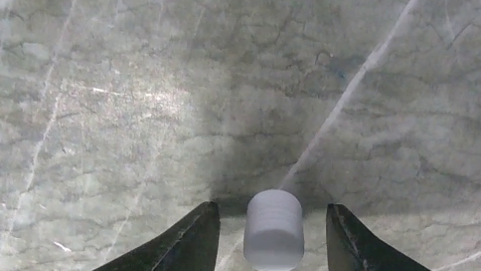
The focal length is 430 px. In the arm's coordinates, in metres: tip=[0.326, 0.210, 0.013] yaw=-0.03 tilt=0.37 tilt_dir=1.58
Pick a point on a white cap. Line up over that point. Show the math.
White cap: pixel (274, 239)
Where the gripper would land: (273, 212)
Offset right in the picture ≈ 0.001 m
Offset up in the picture ≈ 0.001 m
Picture right, in the arm's axes = (cos(yaw), sin(yaw)) = (cos(-0.03), sin(-0.03)) = (1.000, -0.030)
Picture up, in the arm's axes = (-sin(yaw), cos(yaw)) = (0.030, 1.000)
Move = offset right · picture right + offset up · picture up = 0.001 · (1.000, -0.030) + 0.001 · (0.030, 1.000) = (0.001, 0.001) m
Target = tip + move = (0.326, 0.210) + (0.001, 0.001) = (0.327, 0.211) m
Length of the move = √(0.001² + 0.001²) = 0.001 m
Already lined up (within 0.02 m)? 0.001 < 0.02, so yes
